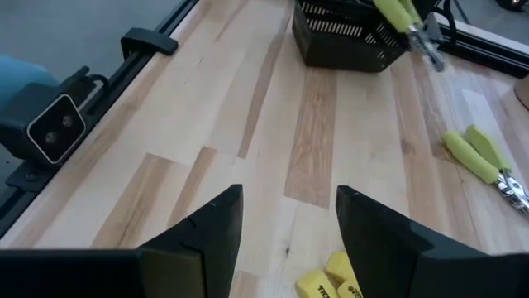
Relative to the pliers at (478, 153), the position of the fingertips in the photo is lower.
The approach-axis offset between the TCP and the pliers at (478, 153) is 21.3 centimetres.
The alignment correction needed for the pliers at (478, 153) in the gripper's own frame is 25.3 centimetres to the right and 6.4 centimetres down.
